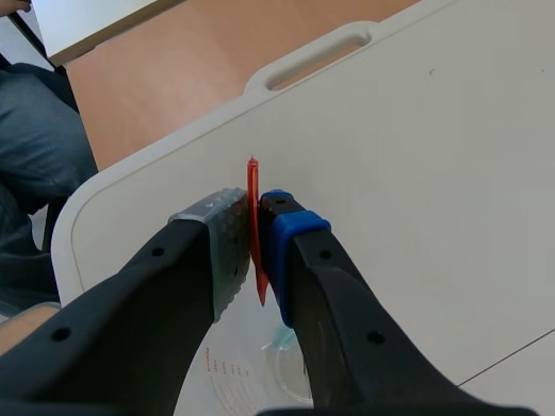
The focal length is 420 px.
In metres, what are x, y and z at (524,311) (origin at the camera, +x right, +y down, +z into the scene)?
(0.151, 0.063, 0.248)

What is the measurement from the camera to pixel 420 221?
0.28 m

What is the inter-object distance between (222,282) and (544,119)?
28.9 centimetres

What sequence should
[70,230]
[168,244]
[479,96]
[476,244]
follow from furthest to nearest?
[70,230] → [479,96] → [476,244] → [168,244]

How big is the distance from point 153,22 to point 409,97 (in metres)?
0.61

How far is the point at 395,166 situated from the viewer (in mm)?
305

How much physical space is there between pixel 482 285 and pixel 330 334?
0.23m

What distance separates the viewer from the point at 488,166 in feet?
0.95

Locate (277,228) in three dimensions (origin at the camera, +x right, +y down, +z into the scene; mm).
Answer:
(0, 5, 106)

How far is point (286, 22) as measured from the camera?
0.70m

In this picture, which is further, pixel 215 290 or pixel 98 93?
pixel 98 93

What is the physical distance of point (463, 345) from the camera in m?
0.25

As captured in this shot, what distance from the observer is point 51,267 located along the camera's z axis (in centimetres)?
103.4

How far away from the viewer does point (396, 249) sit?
28.1cm

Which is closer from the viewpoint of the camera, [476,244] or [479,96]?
[476,244]

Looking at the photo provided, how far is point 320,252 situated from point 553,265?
0.23 m

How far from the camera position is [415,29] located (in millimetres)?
350
